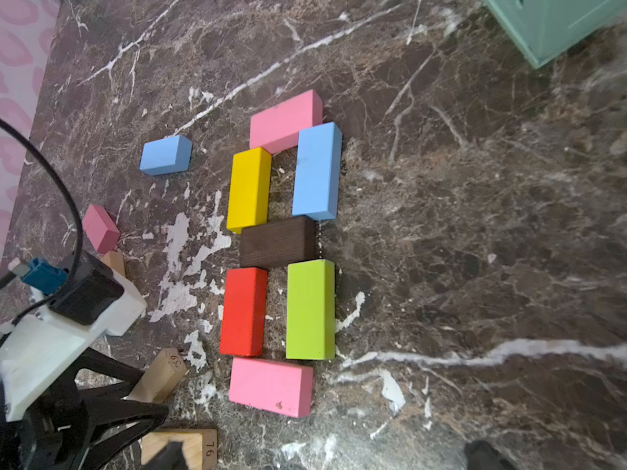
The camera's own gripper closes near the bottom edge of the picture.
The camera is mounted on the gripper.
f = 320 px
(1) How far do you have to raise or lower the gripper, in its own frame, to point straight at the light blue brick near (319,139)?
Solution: Shift 69 millimetres up.
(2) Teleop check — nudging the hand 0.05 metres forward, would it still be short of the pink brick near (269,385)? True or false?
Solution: True.
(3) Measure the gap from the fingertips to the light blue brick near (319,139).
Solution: 192 millimetres from the fingertips.
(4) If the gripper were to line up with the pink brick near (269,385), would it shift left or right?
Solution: Left!
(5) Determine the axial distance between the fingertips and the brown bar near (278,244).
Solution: Approx. 153 millimetres.
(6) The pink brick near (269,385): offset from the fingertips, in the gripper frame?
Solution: Shift 38 millimetres left, 68 millimetres down and 100 millimetres forward.
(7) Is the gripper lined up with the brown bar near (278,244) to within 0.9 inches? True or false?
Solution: False.
